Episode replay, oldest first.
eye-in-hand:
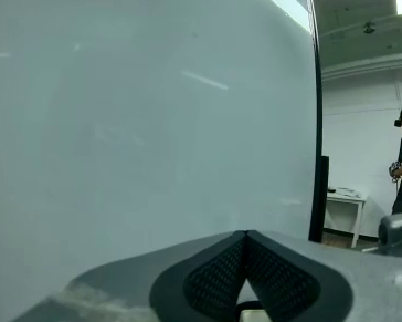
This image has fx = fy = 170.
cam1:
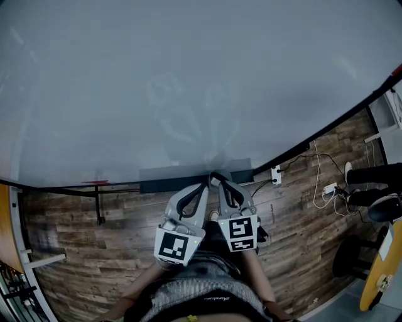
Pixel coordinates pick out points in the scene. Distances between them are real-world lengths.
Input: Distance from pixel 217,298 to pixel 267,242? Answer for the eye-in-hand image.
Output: About 4.1 centimeters.
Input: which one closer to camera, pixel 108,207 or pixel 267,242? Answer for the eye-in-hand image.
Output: Pixel 267,242.
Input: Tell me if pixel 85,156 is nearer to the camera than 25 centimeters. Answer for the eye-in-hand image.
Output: Yes.
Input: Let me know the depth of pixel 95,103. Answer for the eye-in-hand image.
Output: About 11.0 centimeters.
